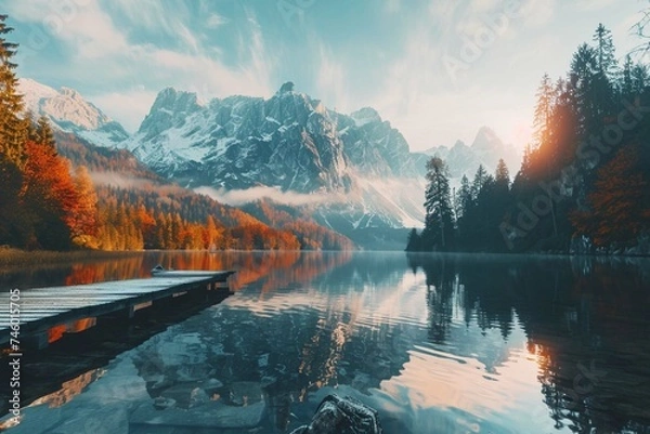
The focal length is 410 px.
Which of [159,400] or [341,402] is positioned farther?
[159,400]

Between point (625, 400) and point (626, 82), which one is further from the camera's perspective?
point (626, 82)

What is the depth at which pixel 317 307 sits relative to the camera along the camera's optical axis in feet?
74.3

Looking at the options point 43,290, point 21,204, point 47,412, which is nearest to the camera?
point 47,412

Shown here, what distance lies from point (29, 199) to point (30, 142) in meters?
11.4

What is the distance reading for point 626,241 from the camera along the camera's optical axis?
2338 inches

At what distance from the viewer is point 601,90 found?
69.7 m

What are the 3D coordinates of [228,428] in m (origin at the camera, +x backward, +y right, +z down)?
(-7.70, -1.84, 4.00)

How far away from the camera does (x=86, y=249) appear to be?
7238cm

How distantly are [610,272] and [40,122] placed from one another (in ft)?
277

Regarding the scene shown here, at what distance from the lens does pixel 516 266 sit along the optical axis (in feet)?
172

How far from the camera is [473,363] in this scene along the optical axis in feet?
40.8

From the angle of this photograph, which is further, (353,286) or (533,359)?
(353,286)

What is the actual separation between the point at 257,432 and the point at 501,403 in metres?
5.48

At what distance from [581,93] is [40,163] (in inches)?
3556

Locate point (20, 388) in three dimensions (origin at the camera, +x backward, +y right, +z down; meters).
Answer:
(-9.48, -7.10, 3.99)

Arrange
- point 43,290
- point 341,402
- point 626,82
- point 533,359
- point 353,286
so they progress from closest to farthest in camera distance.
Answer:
point 341,402 < point 533,359 < point 43,290 < point 353,286 < point 626,82

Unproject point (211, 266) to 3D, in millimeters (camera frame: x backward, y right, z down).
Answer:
(-59594, -16585, 7300)

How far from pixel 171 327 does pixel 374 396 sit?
11.4 m

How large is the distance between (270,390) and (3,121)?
59404mm

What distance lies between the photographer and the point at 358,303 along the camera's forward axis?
2455 centimetres

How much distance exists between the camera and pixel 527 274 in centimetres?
4078

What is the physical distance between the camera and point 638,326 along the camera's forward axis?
16031 millimetres
